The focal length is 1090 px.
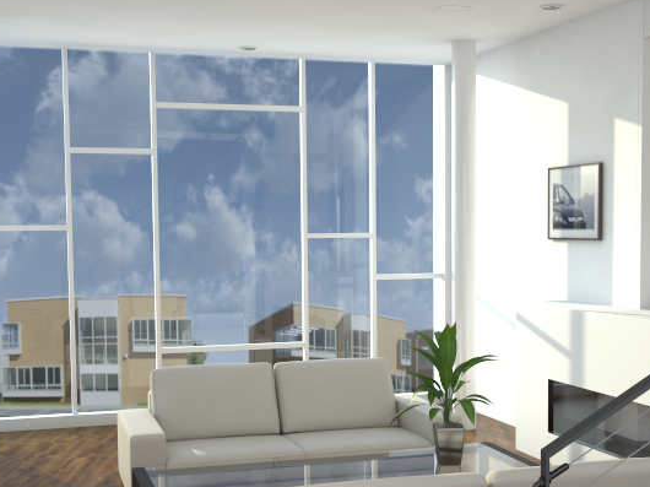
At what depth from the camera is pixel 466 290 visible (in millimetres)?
6699

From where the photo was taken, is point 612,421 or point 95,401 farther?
point 95,401

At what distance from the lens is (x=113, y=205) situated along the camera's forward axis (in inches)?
281

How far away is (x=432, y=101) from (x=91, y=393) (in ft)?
10.1

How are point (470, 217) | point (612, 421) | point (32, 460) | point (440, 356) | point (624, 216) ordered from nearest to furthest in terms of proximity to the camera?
point (440, 356) → point (612, 421) → point (624, 216) → point (32, 460) → point (470, 217)

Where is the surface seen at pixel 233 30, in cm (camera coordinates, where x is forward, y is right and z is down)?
(636, -52, -122)

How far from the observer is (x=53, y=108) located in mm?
7022

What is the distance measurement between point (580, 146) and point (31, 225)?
3.44m

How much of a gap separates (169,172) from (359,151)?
1.33m

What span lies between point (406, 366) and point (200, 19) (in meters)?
2.98

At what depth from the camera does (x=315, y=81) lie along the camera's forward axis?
7.51 metres

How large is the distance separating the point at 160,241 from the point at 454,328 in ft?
10.6

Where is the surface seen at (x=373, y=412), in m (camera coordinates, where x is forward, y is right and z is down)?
(5.66, 0.25, 0.89)

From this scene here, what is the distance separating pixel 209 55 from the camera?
7299mm

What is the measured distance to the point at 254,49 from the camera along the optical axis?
23.0ft

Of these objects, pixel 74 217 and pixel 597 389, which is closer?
pixel 597 389

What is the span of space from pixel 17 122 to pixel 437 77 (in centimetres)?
286

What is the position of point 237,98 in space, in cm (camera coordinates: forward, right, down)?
(736, -58, -96)

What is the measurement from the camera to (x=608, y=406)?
6.78 feet

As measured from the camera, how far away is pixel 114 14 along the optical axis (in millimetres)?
5889

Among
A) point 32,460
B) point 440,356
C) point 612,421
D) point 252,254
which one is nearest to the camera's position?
point 440,356

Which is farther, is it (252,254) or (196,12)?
(252,254)

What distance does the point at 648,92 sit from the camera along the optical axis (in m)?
5.43
